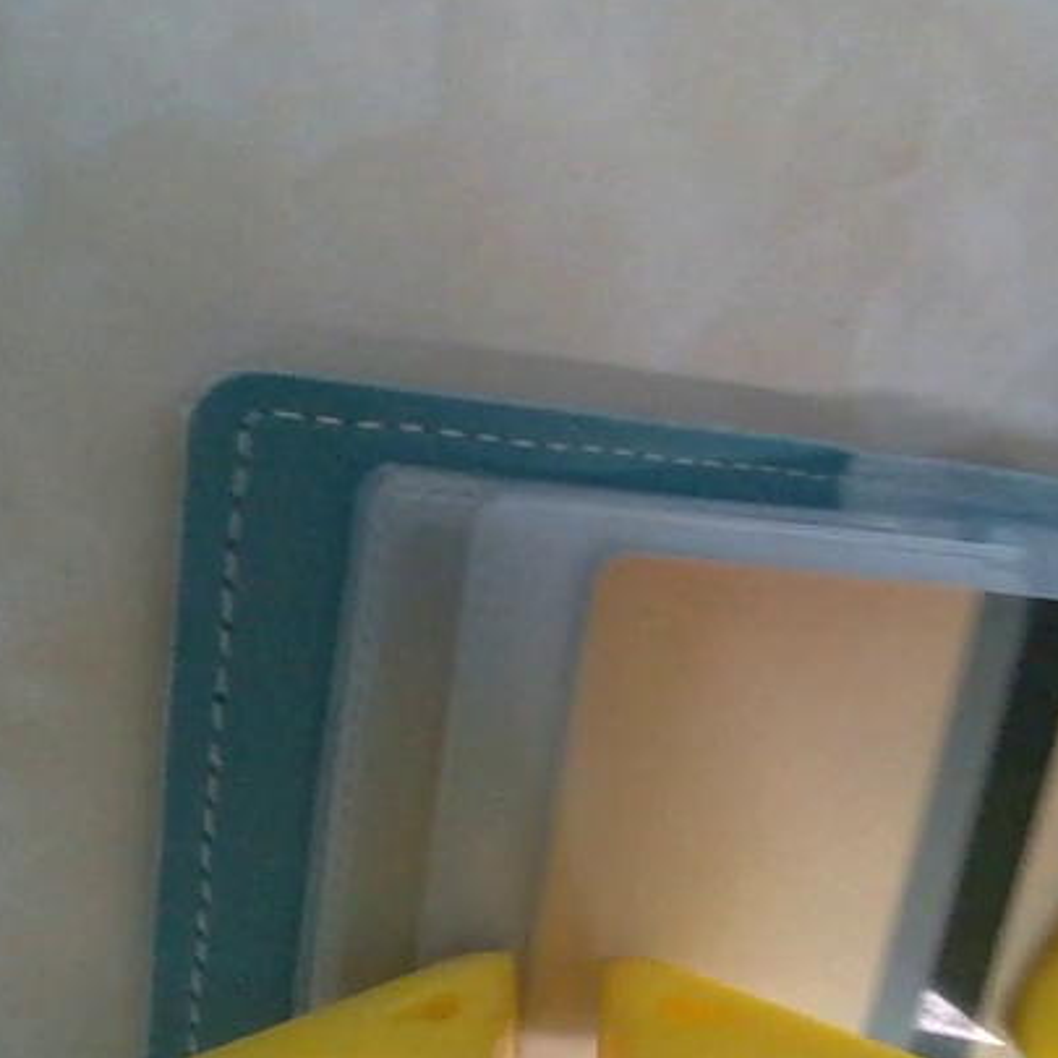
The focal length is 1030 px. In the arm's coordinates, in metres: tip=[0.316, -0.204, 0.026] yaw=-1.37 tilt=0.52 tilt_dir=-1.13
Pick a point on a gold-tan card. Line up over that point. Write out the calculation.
Gold-tan card: pixel (777, 782)
Spot straight below the gripper: (546, 991)
Offset right in the image ≈ 0.024 m
Offset up in the image ≈ 0.017 m
Image right, in the arm's axes = (cos(yaw), sin(yaw)) = (cos(-1.37), sin(-1.37)) = (0.199, -0.980)
Image up, in the arm's axes = (-sin(yaw), cos(yaw)) = (0.980, 0.199)
Move = offset right × image right + offset up × image up = 0.024 × (0.199, -0.980) + 0.017 × (0.980, 0.199) = (0.021, -0.020) m
New position = tip + move = (0.316, -0.204) + (0.021, -0.020) = (0.337, -0.224) m
Distance to move = √(0.021² + (-0.020)²) = 0.029 m
Lined up to begin with (within 0.02 m)? 0.029 ≥ 0.02, so no
